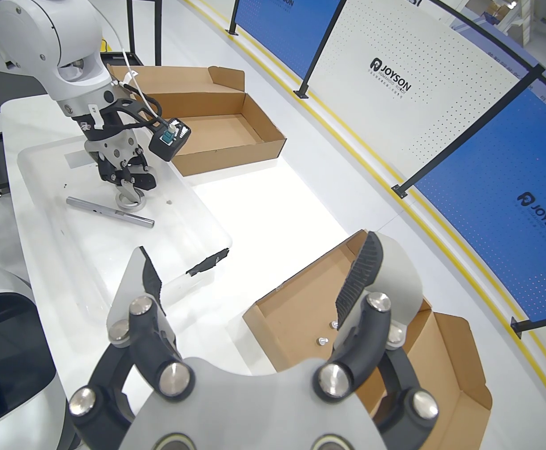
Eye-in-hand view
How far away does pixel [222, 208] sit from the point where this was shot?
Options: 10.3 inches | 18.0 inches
18.0 inches
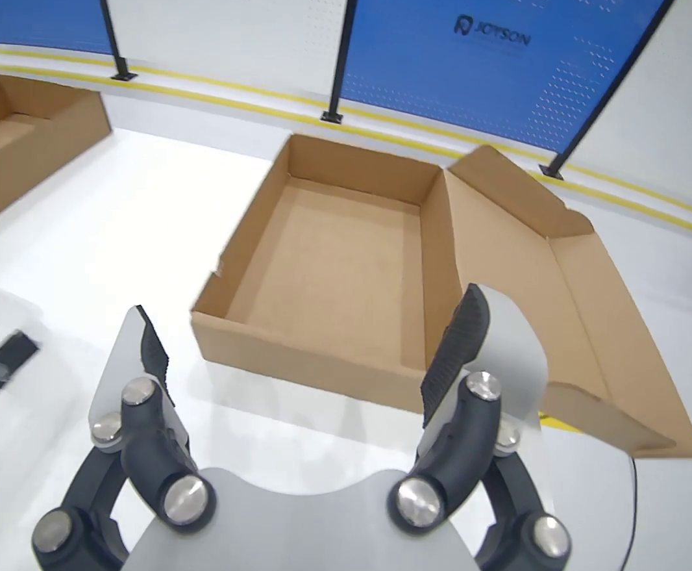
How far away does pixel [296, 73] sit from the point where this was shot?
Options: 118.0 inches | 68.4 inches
68.4 inches
